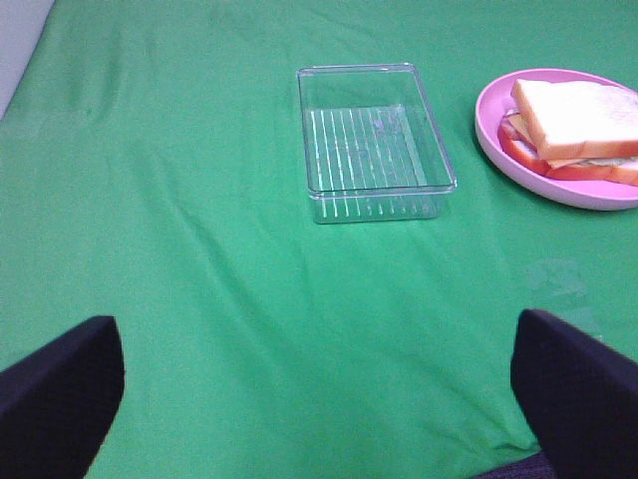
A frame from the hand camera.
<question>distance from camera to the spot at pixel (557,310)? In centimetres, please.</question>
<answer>41.1 cm</answer>
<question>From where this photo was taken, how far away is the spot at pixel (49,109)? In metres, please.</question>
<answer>0.562 m</answer>
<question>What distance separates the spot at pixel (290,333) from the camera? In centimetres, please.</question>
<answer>39.1 cm</answer>
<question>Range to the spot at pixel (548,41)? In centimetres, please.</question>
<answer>67.9 cm</answer>
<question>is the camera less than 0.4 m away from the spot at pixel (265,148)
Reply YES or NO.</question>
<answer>NO</answer>
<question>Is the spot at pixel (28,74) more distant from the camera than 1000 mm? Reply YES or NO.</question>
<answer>NO</answer>
